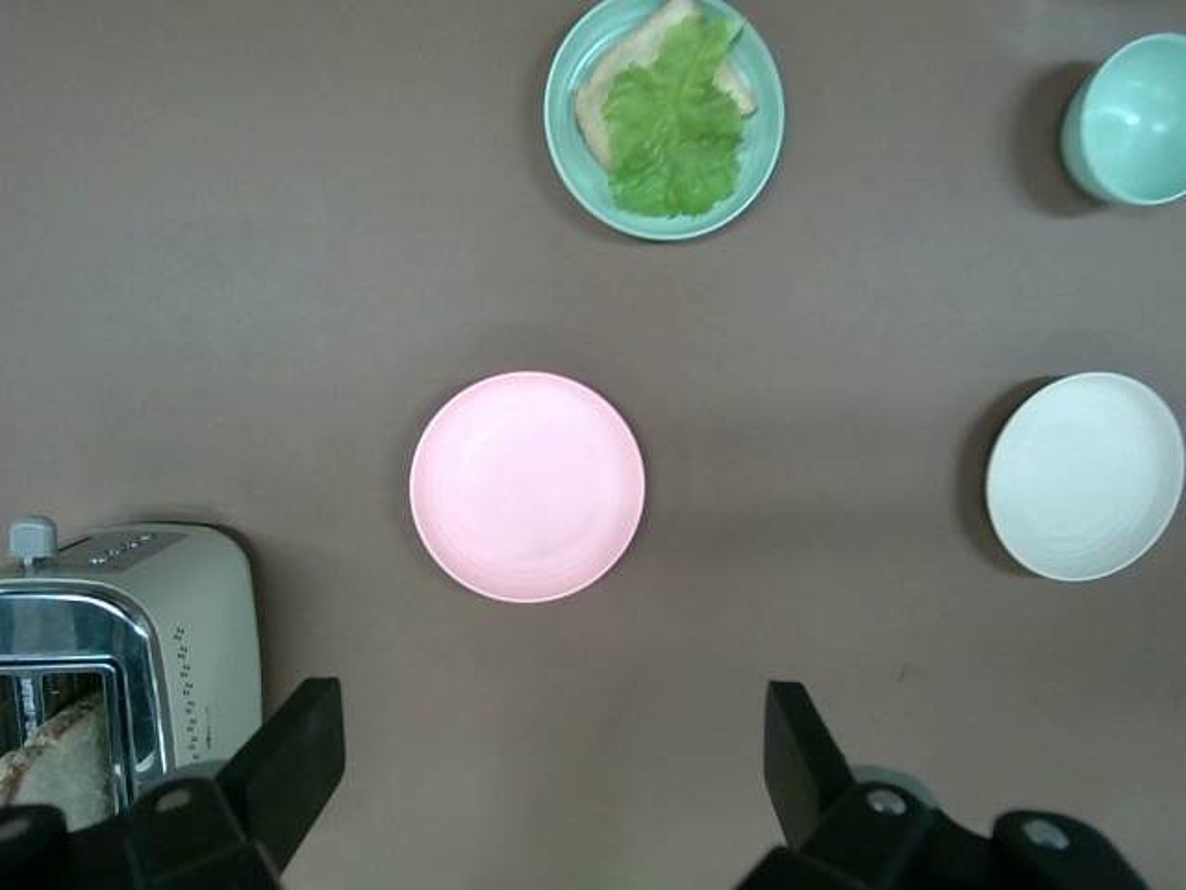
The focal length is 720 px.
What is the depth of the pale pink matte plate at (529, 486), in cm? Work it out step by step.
Real size: about 20.3 cm
Edges: (444, 570), (609, 405)
Apparent size = sqrt((609 - 444)^2 + (570 - 405)^2) = 233 px
Depth = focal length * real size / apparent size = 720 * 20.3 / 233 = 62.7 cm
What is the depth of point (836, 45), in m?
0.615
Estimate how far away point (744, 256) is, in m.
0.631
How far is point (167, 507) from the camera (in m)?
0.610
